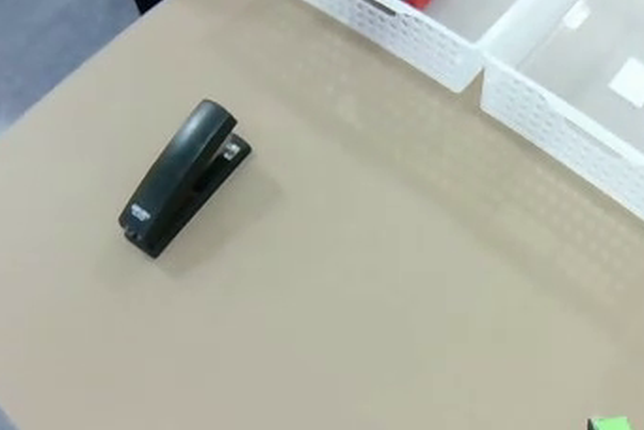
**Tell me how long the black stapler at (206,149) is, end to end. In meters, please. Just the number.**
0.116

